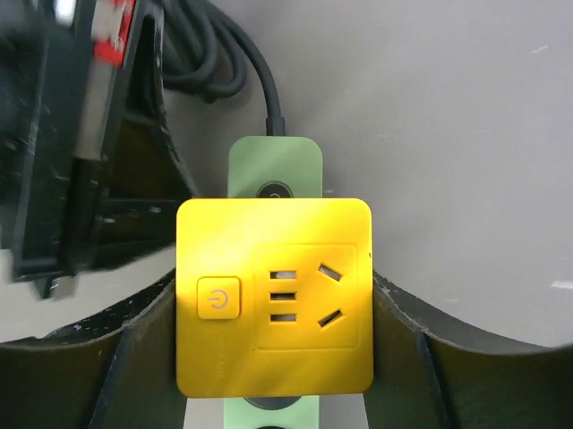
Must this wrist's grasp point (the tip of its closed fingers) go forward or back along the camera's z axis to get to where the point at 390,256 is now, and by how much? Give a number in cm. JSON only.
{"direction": "forward", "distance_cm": 6.2}

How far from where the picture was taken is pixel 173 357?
100mm

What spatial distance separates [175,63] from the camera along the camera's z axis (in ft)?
0.567

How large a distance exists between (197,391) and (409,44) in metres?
0.211

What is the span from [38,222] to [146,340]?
0.160 ft

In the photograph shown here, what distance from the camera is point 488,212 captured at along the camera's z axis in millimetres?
213

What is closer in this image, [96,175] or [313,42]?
[96,175]

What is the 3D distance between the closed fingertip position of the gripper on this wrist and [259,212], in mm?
50

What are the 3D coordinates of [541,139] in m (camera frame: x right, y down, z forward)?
(0.156, -0.048, 0.213)

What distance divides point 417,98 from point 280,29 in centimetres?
9.1

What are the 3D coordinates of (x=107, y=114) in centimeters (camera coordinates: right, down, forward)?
(-5.1, -2.9, 9.9)

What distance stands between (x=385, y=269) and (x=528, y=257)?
9.1 cm

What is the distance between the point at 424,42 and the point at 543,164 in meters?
0.105

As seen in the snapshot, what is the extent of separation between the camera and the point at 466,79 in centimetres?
20.9

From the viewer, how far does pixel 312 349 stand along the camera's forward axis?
102mm

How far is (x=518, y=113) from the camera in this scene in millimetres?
212

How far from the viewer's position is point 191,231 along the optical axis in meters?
0.103

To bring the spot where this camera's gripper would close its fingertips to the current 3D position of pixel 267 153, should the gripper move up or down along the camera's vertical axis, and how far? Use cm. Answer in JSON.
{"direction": "up", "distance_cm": 5.1}

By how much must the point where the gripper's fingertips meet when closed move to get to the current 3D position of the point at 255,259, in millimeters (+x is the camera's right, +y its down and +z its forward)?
(-5, -8, -46)

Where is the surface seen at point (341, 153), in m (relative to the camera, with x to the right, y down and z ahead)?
(0.033, -0.038, 0.208)

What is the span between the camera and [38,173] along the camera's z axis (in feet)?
0.300

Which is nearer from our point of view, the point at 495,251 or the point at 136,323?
the point at 136,323

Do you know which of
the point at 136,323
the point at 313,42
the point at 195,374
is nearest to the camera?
the point at 136,323

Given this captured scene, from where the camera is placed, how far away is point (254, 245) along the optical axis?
103 millimetres

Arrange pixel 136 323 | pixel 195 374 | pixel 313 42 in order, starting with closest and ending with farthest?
pixel 136 323
pixel 195 374
pixel 313 42

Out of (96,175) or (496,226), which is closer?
(96,175)
